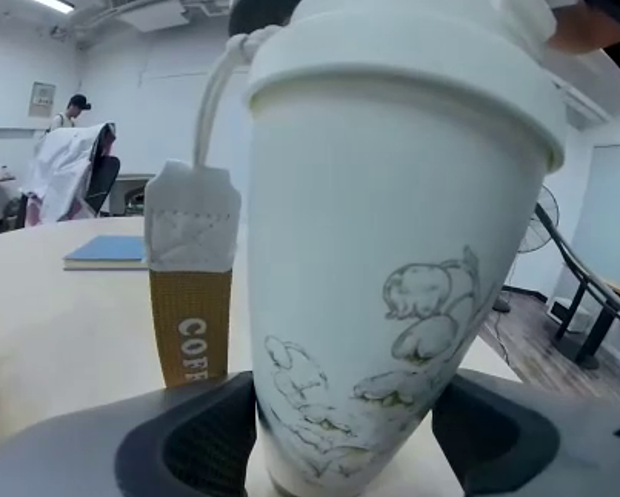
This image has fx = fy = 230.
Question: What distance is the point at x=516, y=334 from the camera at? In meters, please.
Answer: Its depth is about 1.774 meters.

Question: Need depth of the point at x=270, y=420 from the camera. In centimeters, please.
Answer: Roughly 6.8 centimeters.

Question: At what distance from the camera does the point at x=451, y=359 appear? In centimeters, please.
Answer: Approximately 4.5 centimeters.

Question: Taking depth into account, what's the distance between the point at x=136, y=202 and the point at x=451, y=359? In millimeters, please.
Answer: Best guess: 3361 millimeters.

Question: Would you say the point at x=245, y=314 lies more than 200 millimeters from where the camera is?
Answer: yes

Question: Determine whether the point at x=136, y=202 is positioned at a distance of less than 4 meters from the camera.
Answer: yes

